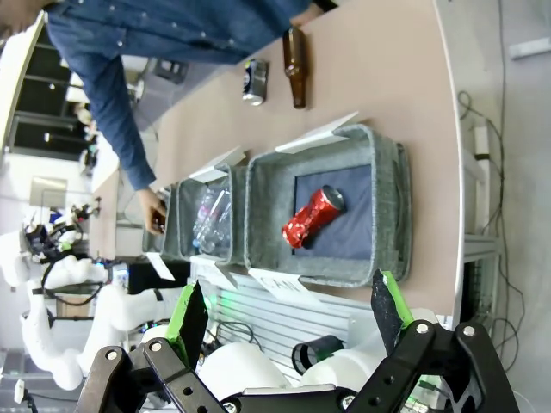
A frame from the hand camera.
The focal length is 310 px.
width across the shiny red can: 5.0 cm
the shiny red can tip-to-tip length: 13.2 cm
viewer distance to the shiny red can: 54.2 cm
